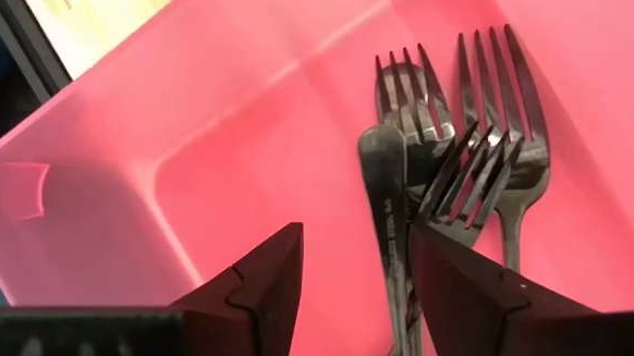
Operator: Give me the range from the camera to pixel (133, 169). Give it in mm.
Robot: About 158 millimetres.
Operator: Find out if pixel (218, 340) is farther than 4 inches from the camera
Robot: No.
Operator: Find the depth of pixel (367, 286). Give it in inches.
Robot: About 5.9 inches.
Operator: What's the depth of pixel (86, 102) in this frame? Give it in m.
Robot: About 0.107 metres.
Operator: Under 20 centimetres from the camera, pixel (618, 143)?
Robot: Yes.
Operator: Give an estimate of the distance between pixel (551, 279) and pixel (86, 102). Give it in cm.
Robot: About 17.5 centimetres.
